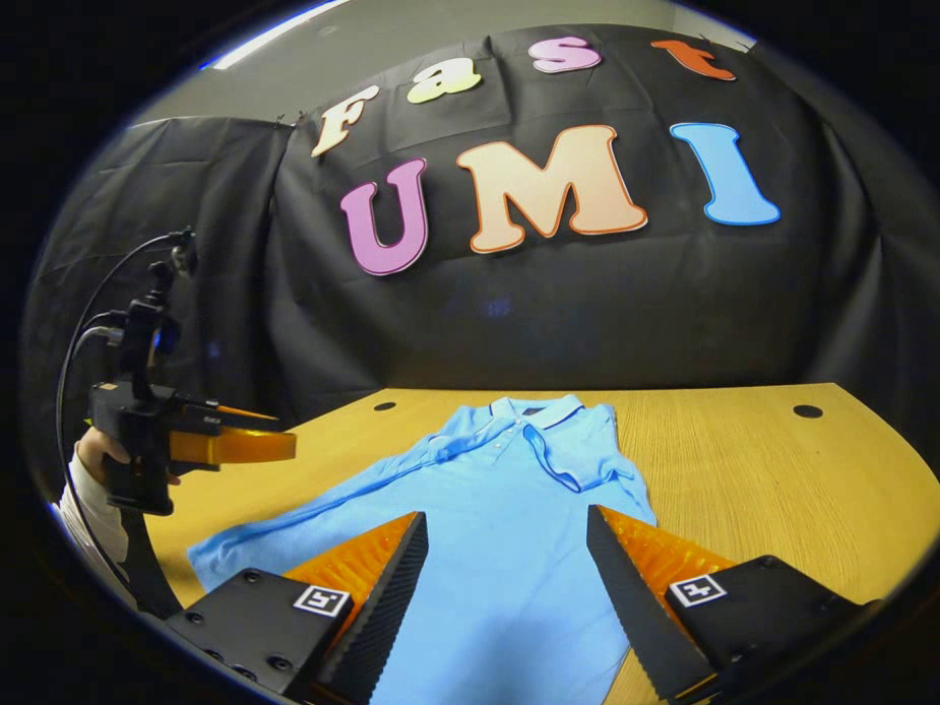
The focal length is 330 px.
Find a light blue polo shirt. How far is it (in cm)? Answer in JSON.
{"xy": [497, 458], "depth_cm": 42.3}
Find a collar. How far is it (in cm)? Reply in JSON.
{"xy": [506, 407], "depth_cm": 58.3}
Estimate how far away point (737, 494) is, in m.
0.260
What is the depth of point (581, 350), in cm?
65.4
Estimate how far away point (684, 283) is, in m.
0.536
